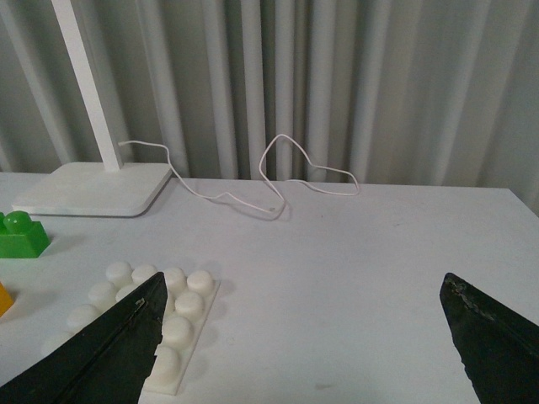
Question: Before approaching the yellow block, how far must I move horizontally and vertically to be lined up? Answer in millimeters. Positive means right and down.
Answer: [-284, 191]

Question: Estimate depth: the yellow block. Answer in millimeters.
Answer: 347

